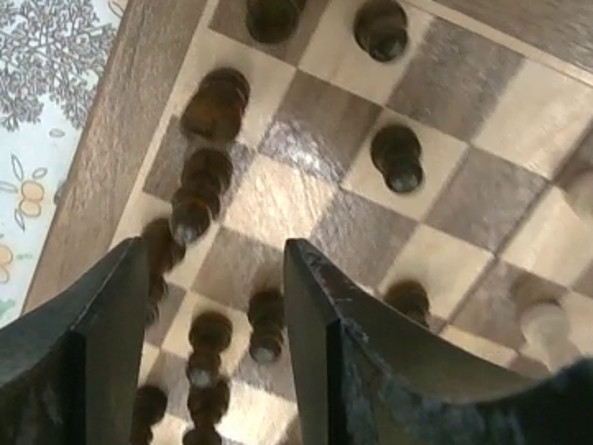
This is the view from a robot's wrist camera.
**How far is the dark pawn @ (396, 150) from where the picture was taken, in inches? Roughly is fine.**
about 7 in

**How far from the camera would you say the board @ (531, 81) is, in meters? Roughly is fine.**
about 0.19 m

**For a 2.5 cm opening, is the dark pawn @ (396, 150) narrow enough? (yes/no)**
yes

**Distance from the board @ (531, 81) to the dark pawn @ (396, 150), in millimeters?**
about 45 mm

